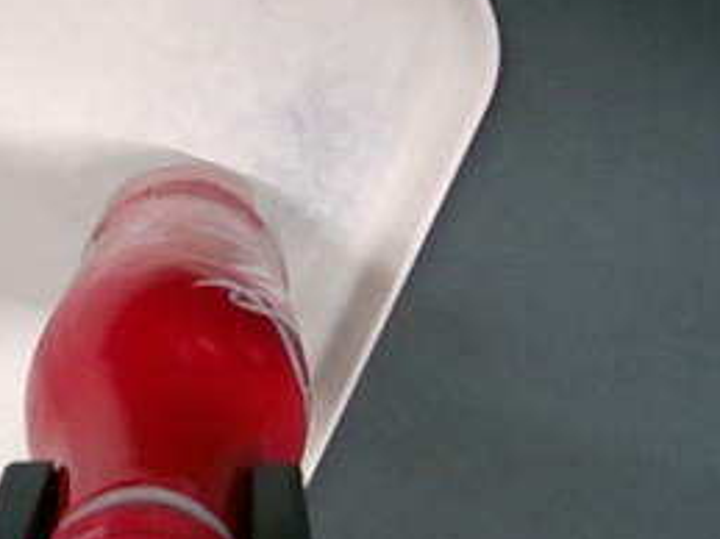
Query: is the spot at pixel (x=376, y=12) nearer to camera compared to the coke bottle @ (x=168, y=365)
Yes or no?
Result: No
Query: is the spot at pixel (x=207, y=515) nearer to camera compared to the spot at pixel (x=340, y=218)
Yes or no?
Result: Yes
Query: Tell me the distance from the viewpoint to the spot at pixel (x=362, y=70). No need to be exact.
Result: 12 inches from the camera.
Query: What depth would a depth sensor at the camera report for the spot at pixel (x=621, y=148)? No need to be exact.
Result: The spot at pixel (x=621, y=148) sits about 13 inches away.
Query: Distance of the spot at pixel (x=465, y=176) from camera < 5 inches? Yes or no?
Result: No
